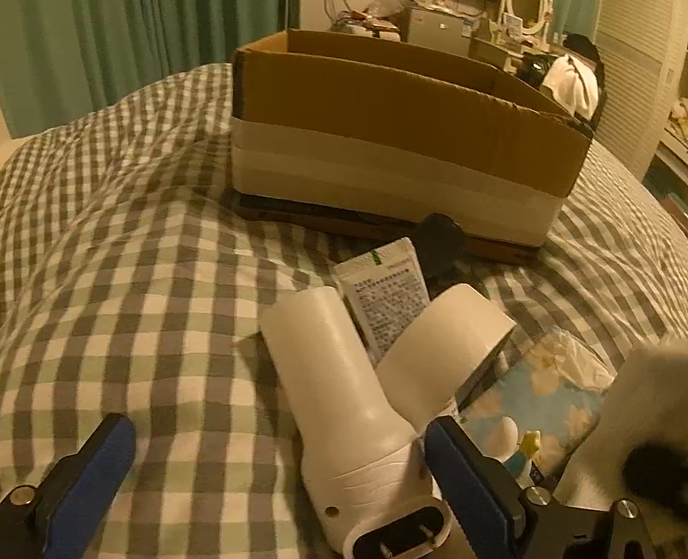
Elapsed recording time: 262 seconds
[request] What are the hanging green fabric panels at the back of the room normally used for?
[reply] Covering a window
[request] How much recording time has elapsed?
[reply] The elapsed recording time is 262 seconds.
[request] So how far away from us is the floral tissue pack at (533, 391) in this picture?
[reply] I'd say 5.7 in.
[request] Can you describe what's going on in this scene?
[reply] A gripper is held over a bed with a checkered cover, where several small items are lying, including a white roll and a floral packet. An open cardboard box sits behind them. Curtains and a cluttered part of the room are visible in the background.
[request] How far back from the lens is the point at (341, 421)?
[reply] 4.4 in.
